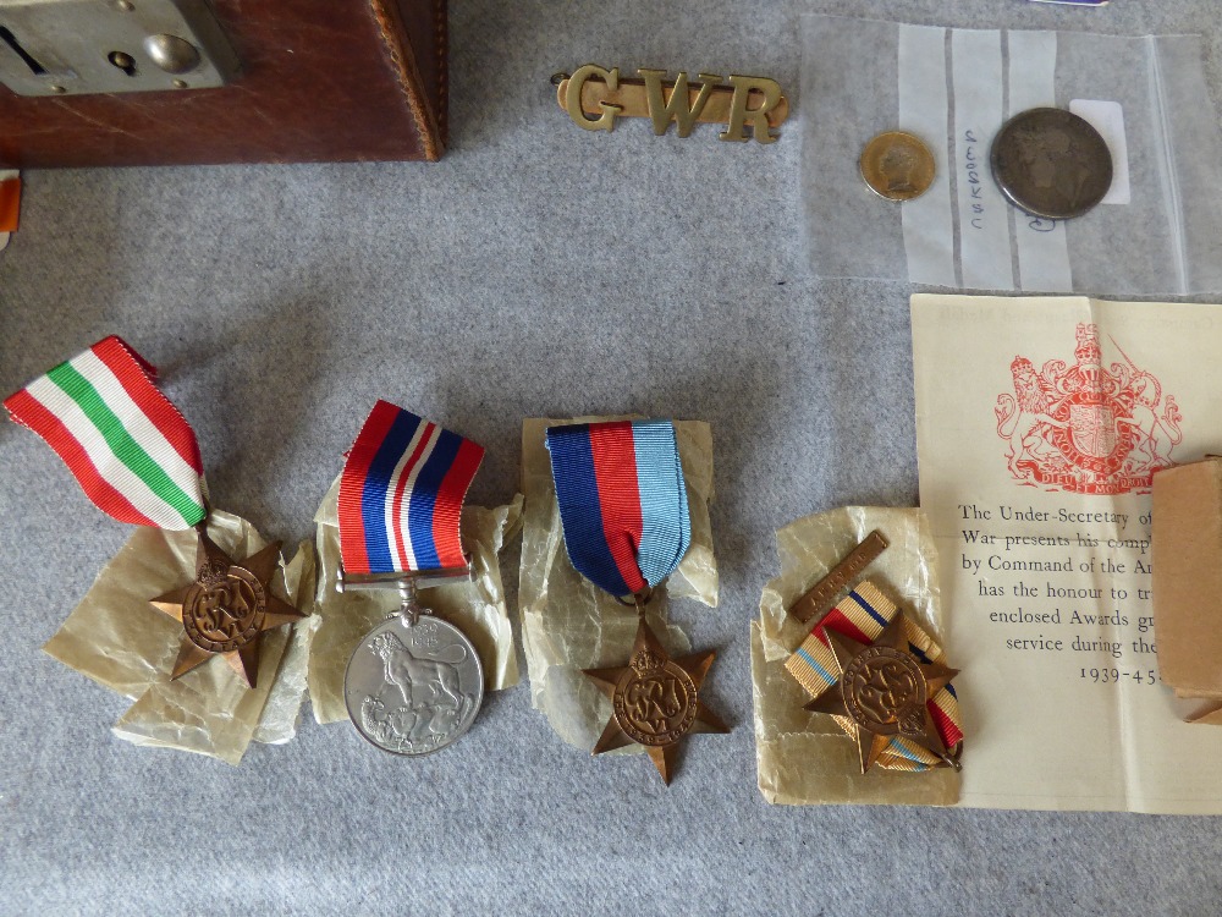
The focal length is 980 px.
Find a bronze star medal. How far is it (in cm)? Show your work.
Pixel: (226, 609)
Edges: (176, 677), (269, 544)
Apparent span = sqrt((269 - 176)^2 + (677 - 544)^2) = 162 px
Physical span: about 4.4 cm
Depth = focal length * physical span / apparent span = 980 * 4.4 / 162 = 26.6 cm
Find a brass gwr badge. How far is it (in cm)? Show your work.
Pixel: (672, 100)
Edges: (557, 93), (787, 110)
Apparent span = sqrt((787 - 557)^2 + (110 - 93)^2) = 231 px
Physical span: about 7.0 cm
Depth = focal length * physical span / apparent span = 980 * 7.0 / 231 = 29.7 cm
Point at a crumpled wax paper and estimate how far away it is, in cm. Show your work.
Pixel: (582, 605)
Edges: (552, 728), (675, 422)
Apparent span = sqrt((675 - 552)^2 + (728 - 422)^2) = 330 px
Physical span: about 9.1 cm
Depth = focal length * physical span / apparent span = 980 * 9.1 / 330 = 27.0 cm
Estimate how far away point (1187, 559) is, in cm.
27.1
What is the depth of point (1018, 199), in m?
0.305
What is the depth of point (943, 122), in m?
0.313
